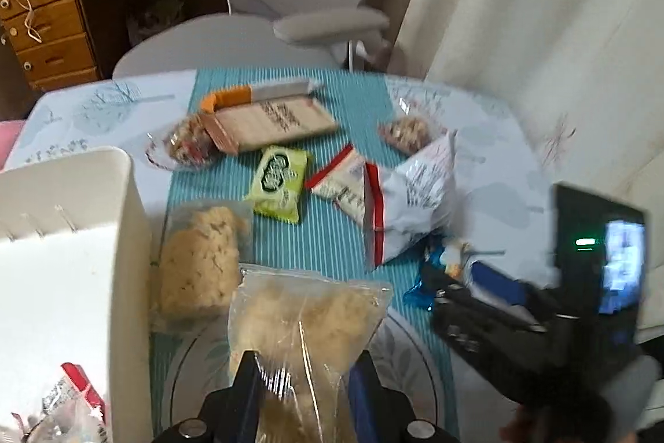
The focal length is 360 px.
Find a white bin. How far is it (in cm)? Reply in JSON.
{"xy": [31, 251], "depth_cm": 25.6}
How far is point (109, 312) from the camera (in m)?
0.158
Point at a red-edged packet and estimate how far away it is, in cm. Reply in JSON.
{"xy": [341, 179], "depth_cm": 29.8}
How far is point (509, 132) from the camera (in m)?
0.390
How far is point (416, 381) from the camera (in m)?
0.252
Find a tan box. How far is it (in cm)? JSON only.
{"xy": [274, 121], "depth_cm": 31.1}
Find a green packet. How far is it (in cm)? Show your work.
Location: (280, 179)
Endpoints: (253, 177), (303, 188)
Apparent size = sqrt((303 - 253)^2 + (188 - 177)^2) = 51 px
True size ≈ 4.2 cm
Depth = focal length * true size / apparent size = 360 * 4.2 / 51 = 29.6 cm
